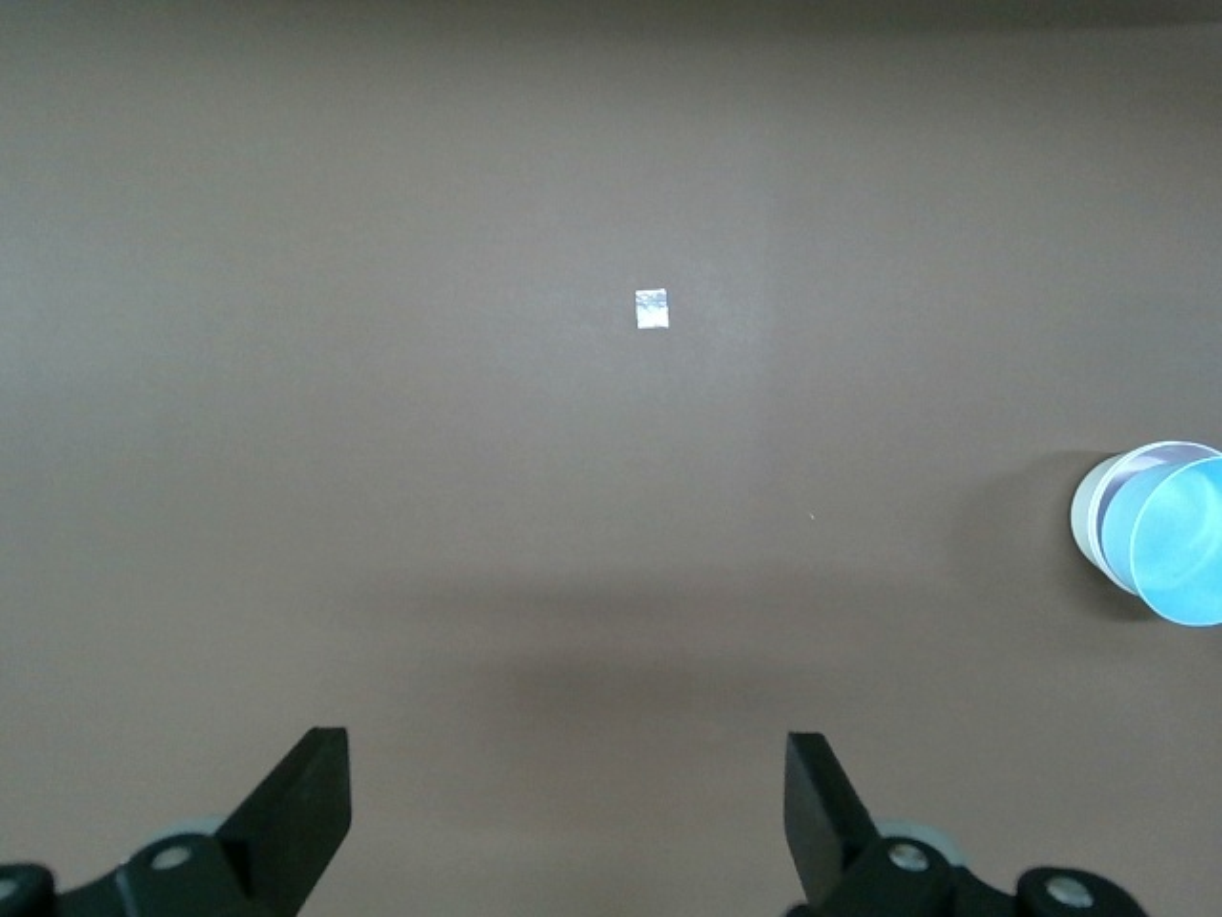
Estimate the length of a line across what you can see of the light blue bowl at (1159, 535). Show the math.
Real span ~ 11.0 cm
Edges: (1161, 467), (1161, 616)
Apparent span = 616 - 467 = 149 px
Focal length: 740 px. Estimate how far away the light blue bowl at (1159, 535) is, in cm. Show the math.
Distance = focal length * real span / apparent span = 740 * 11.0 / 149 = 54.6 cm
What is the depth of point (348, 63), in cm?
58.4
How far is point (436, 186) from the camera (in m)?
0.588
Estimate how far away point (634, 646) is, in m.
0.605
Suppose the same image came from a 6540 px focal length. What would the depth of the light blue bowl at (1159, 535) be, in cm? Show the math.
Distance = focal length * real span / apparent span = 6540 * 11.0 / 149 = 482.8 cm
